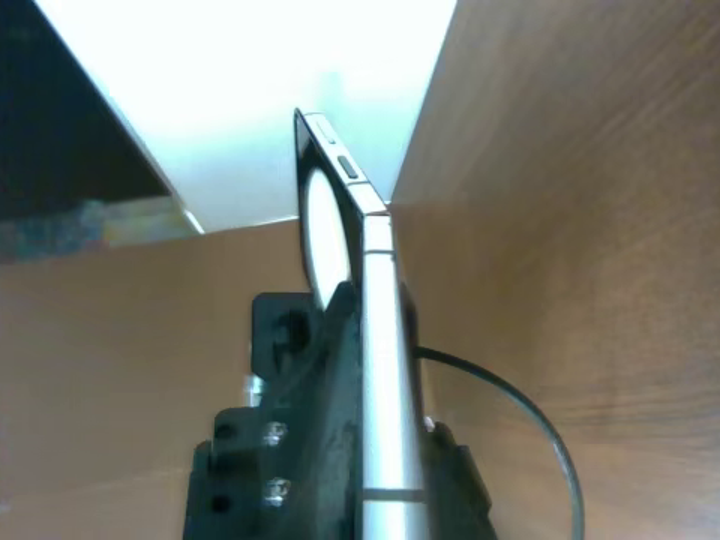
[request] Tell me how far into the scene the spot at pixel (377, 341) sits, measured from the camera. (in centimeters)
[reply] 8.4cm.
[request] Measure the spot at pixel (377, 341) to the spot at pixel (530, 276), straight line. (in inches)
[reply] 14.3in.
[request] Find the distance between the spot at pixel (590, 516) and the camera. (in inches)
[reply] 14.6in.
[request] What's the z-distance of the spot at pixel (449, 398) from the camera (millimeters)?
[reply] 730mm.
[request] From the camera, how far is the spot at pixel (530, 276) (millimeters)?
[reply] 417mm.
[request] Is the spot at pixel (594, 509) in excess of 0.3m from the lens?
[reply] Yes.
